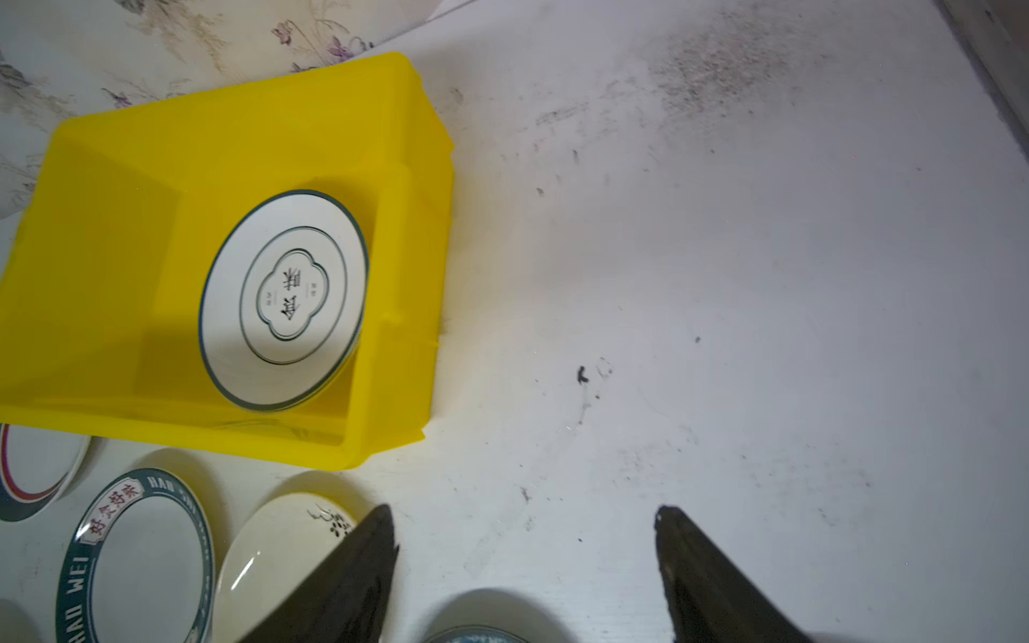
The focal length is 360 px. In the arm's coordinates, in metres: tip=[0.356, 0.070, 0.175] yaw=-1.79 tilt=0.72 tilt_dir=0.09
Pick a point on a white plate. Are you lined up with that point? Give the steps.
White plate: pixel (287, 279)
Going straight down, the gripper lands at: (579, 447)
Gap right in the picture: about -0.248 m
Gap up in the picture: about 0.129 m
Picture right, in the arm's axes = (cos(yaw), sin(yaw)) = (cos(-1.79), sin(-1.79)) = (-0.217, -0.976)
Picture up, in the arm's axes = (-sin(yaw), cos(yaw)) = (0.976, -0.217)
Move = gap right * picture right + gap up * picture up = -0.248 * (-0.217, -0.976) + 0.129 * (0.976, -0.217) = (0.180, 0.214) m
Target = tip + move = (0.356, 0.070) + (0.180, 0.214) = (0.536, 0.284) m
Length of the move = sqrt(0.180^2 + 0.214^2) = 0.280 m
Lined up (within 0.02 m)? 0.280 >= 0.02, so no
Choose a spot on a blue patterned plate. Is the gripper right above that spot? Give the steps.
Blue patterned plate: pixel (137, 572)
Going straight down, the gripper lands at: (579, 447)
Gap right in the picture: about -0.397 m
Gap up in the picture: about -0.108 m
Picture right, in the arm's axes = (cos(yaw), sin(yaw)) = (cos(-1.79), sin(-1.79)) = (-0.217, -0.976)
Picture up, in the arm's axes = (-sin(yaw), cos(yaw)) = (0.976, -0.217)
Move = gap right * picture right + gap up * picture up = -0.397 * (-0.217, -0.976) + (-0.108) * (0.976, -0.217) = (-0.019, 0.411) m
Target = tip + move = (0.356, 0.070) + (-0.019, 0.411) = (0.337, 0.481) m
Length of the move = sqrt((-0.019)^2 + 0.411^2) = 0.411 m
Lined up (within 0.02 m)? 0.411 >= 0.02, so no
